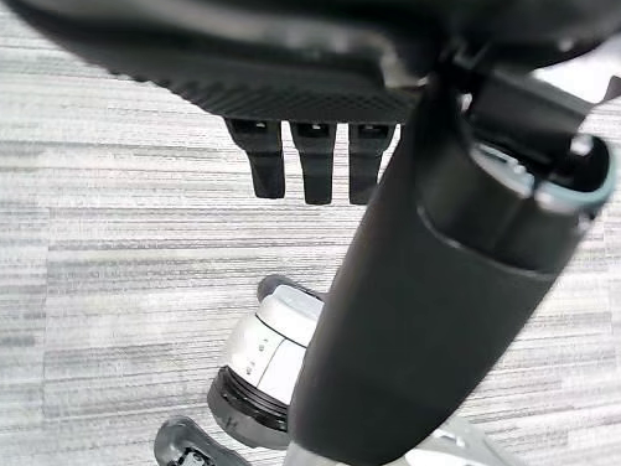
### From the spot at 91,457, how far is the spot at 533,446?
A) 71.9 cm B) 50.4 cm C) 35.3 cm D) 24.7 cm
A

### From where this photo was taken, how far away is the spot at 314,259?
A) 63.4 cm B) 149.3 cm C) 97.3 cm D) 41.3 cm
A

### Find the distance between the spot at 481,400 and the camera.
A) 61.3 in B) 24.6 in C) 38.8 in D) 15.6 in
B

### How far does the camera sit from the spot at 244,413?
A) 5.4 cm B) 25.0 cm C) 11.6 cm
B

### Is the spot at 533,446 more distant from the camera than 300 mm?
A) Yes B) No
A

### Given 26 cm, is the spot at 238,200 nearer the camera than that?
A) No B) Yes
A

